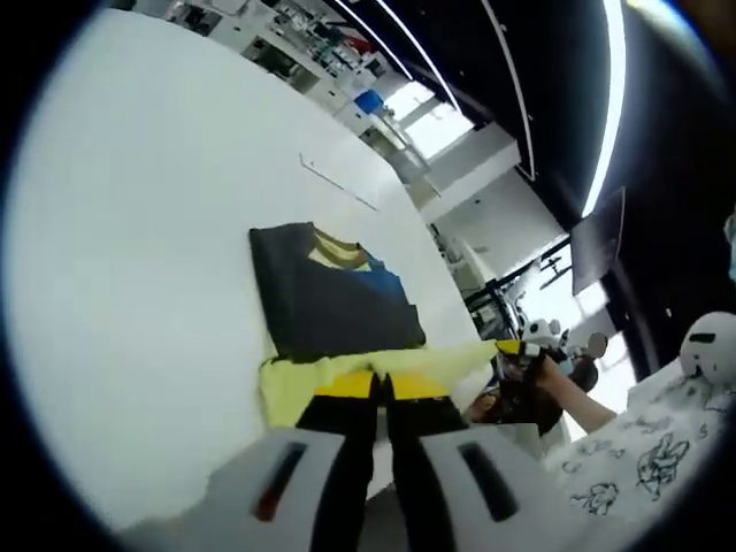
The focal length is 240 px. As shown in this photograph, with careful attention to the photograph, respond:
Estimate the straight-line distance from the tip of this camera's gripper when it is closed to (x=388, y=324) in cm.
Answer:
26.2

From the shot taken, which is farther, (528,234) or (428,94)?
(428,94)

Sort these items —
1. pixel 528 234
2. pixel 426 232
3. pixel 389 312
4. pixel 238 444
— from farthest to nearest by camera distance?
pixel 528 234 → pixel 426 232 → pixel 389 312 → pixel 238 444

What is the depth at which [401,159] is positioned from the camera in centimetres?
274.3

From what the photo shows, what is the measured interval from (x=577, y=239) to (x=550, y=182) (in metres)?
4.319

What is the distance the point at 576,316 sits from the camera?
347.7cm

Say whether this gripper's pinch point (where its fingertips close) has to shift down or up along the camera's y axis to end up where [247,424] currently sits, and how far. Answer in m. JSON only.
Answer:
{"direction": "down", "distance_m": 0.083}

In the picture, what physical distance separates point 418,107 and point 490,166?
3.212m

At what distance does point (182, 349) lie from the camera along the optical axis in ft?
0.464

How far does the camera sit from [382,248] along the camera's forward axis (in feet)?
1.885

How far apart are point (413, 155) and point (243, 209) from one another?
9.481 feet

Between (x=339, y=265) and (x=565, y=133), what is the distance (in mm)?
3724

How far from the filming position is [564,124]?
2086 millimetres

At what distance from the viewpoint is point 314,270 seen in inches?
12.63

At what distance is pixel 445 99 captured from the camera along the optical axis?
530.9cm

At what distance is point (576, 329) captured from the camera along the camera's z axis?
343.1 cm

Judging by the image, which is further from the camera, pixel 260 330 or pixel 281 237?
pixel 281 237

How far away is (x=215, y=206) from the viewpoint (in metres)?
0.242

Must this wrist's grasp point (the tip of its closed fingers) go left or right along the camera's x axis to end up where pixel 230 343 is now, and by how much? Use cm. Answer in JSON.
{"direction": "left", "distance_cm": 13.4}

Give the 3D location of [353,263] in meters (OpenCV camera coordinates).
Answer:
(-0.045, -0.007, 0.422)

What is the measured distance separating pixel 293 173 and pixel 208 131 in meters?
0.197

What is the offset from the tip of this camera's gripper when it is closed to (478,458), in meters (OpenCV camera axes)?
(0.031, 0.003, -0.076)

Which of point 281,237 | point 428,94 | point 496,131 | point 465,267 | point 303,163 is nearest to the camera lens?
point 281,237

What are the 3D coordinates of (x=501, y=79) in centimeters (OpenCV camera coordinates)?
(191.2, -293.1, 254.2)

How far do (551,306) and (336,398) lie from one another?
5.026 metres

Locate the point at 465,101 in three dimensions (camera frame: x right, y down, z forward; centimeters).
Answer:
(198.8, -384.9, 438.0)

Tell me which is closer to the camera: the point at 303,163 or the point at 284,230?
the point at 284,230
